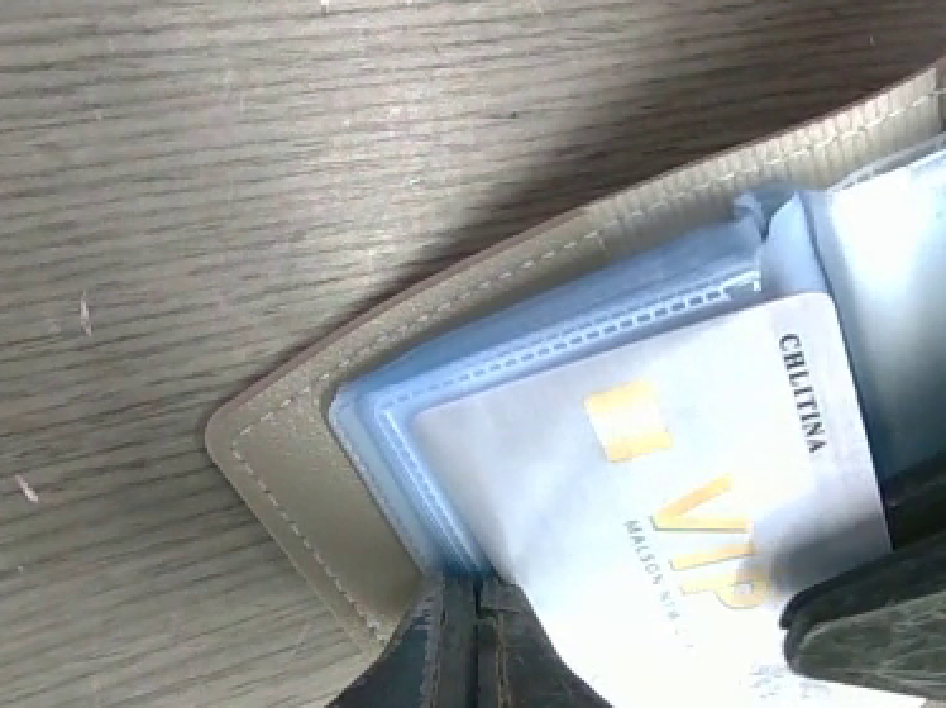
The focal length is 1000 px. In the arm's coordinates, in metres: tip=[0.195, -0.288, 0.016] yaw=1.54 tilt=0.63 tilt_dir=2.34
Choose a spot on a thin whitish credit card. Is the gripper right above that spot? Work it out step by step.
Thin whitish credit card: pixel (669, 484)
Going straight down, the gripper lands at: (452, 580)
Error right in the picture ≈ 0.017 m
Error up in the picture ≈ 0.025 m
Picture right, in the arm's axes = (cos(yaw), sin(yaw)) = (cos(1.54), sin(1.54)) = (0.031, 1.000)
Picture up, in the arm's axes = (-sin(yaw), cos(yaw)) = (-1.000, 0.031)
Move = error right × picture right + error up × picture up = 0.017 × (0.031, 1.000) + 0.025 × (-1.000, 0.031) = (-0.024, 0.018) m
Goal = tip + move = (0.195, -0.288) + (-0.024, 0.018) = (0.171, -0.270) m
Length of the move = √((-0.024)² + 0.018²) = 0.030 m
Lined up (within 0.02 m)? 0.030 ≥ 0.02, so no
